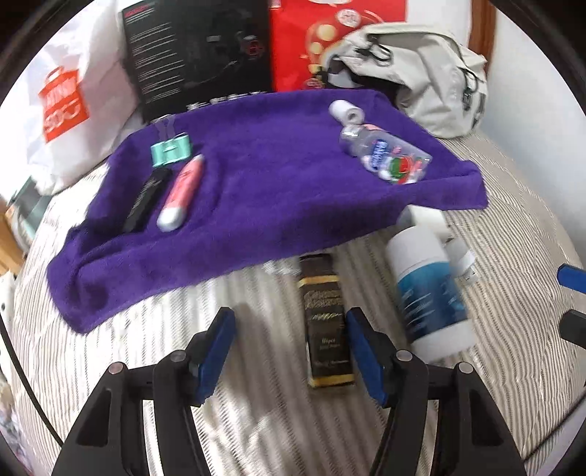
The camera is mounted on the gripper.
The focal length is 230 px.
Question: How wide is the dark box at (325, 322), for grasping purposes? Report lengths in cm.
Answer: 2.1 cm

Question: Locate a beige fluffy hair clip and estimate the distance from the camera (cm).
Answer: not in the image

